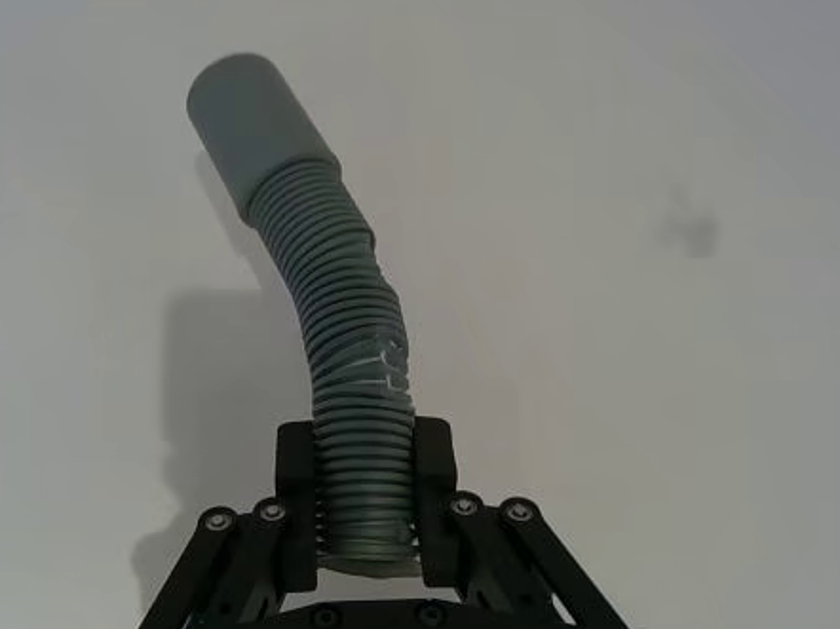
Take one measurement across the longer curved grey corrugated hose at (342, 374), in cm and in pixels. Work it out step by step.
True size ~ 13.2 cm
Edge pixels: (248, 54), (401, 575)
Size in pixels = sqrt((401 - 248)**2 + (575 - 54)**2) = 543 px
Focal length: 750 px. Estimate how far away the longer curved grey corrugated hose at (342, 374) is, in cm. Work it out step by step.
Distance = focal length * true size / size in pixels = 750 * 13.2 / 543 = 18.2 cm
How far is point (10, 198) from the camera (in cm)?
24.9
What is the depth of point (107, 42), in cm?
27.8
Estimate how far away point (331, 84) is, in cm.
25.6
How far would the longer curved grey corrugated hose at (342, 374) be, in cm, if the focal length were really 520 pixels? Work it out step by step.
Distance = focal length * true size / size in pixels = 520 * 13.2 / 543 = 12.6 cm
